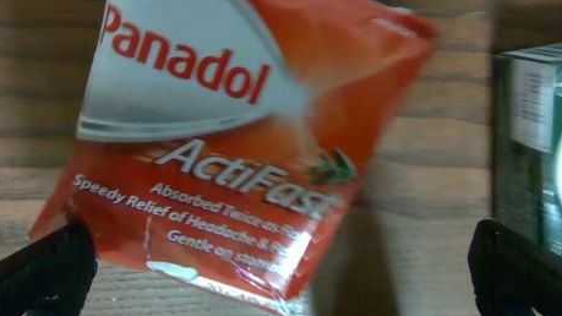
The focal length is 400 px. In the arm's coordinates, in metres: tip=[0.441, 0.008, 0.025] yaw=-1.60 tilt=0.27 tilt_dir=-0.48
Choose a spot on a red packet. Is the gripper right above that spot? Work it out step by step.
Red packet: pixel (257, 65)
Going straight down, the gripper lands at: (268, 243)
Error right in the image ~ -0.002 m
Error up in the image ~ 0.042 m
Image right, in the arm's axes = (cos(yaw), sin(yaw)) = (cos(-1.60), sin(-1.60)) = (-0.029, -1.000)
Image up, in the arm's axes = (-sin(yaw), cos(yaw)) = (1.000, -0.029)
Move = error right * image right + error up * image up = -0.002 * (-0.029, -1.000) + 0.042 * (1.000, -0.029) = (0.042, 0.001) m
Goal = tip + move = (0.441, 0.008) + (0.042, 0.001) = (0.483, 0.009) m
Length of the move = sqrt(0.042**2 + 0.001**2) = 0.042 m
Lined up (within 0.02 m)? 0.042 >= 0.02, so no
